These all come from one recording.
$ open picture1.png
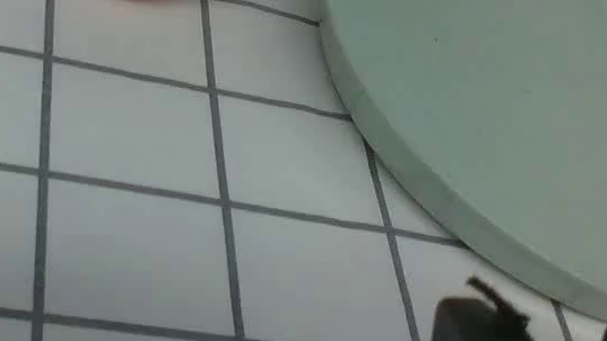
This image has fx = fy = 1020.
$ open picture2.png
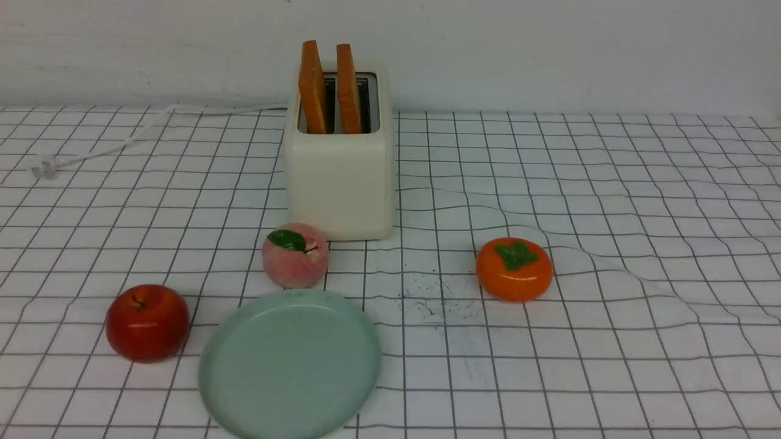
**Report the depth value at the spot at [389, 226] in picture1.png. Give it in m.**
0.280

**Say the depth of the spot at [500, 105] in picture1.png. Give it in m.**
0.332

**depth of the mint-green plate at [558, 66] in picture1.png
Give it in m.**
0.362

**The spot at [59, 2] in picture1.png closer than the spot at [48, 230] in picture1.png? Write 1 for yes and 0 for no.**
0

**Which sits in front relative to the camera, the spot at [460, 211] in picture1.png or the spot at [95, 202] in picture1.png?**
spot at [95, 202] in picture1.png

